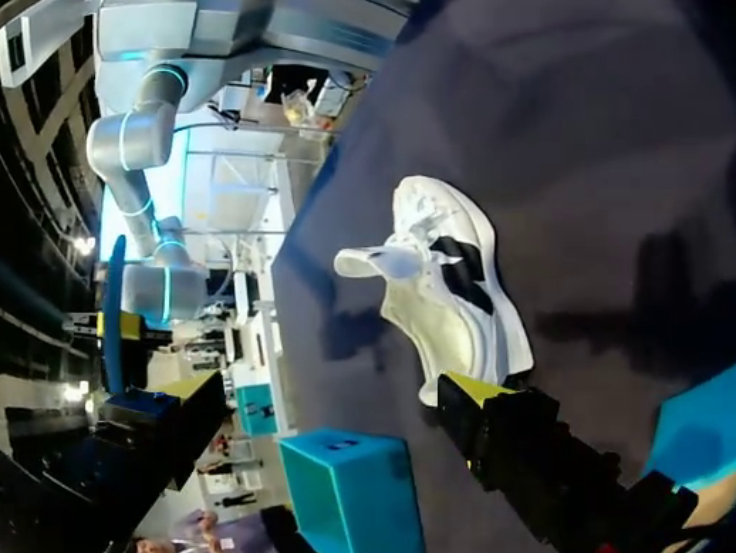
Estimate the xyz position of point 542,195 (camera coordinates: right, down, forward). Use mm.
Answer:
(184, -81, 268)

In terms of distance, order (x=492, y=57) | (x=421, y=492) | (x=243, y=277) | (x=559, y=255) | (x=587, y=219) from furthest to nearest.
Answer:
(x=243, y=277) → (x=421, y=492) → (x=492, y=57) → (x=559, y=255) → (x=587, y=219)

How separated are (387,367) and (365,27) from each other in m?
0.842

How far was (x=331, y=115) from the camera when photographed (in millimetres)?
2235

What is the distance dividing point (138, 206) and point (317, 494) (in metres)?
0.852

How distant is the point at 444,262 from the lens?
0.985 ft

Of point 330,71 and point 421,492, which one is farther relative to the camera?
point 330,71

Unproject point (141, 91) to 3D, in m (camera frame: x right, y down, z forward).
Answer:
(-0.495, -0.415, 0.431)

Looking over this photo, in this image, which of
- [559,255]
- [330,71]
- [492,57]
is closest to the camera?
[559,255]

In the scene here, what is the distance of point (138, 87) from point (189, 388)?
2.502ft

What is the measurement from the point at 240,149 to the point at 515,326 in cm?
374.7

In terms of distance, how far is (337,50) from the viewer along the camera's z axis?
687mm

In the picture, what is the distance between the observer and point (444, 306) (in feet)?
0.895

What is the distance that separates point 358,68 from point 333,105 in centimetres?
151.6

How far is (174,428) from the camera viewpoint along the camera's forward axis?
61mm

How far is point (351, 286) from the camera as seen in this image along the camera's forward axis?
61.7 centimetres

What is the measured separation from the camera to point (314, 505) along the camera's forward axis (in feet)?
2.085

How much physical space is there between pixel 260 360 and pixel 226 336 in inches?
152.95

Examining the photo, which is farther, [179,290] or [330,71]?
[330,71]

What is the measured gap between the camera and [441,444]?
1.288 feet

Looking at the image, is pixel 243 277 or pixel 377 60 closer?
pixel 377 60

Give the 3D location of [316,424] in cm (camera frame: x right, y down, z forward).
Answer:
(-14.4, 44.3, 81.1)

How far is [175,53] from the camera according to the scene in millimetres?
436
